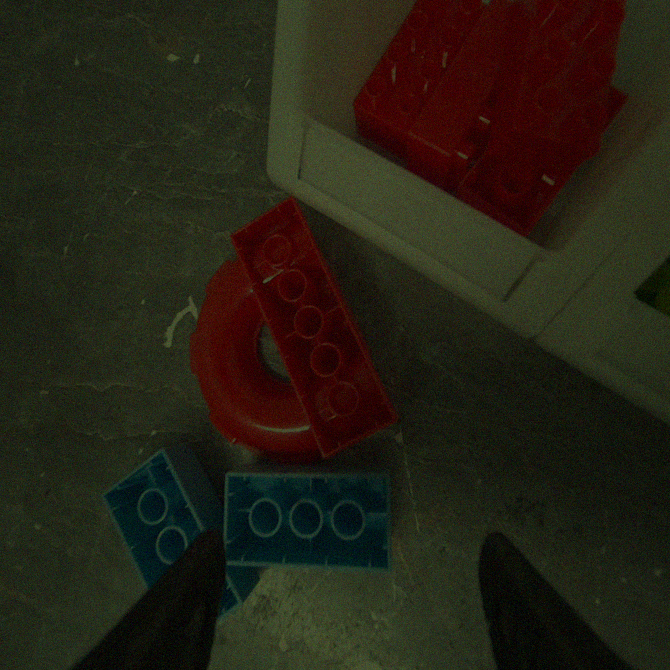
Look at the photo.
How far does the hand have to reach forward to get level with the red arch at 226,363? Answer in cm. 7.9 cm.
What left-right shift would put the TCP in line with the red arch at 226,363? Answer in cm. 5.3 cm to the left.
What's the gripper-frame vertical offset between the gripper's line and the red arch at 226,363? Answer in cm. 0.4 cm up.
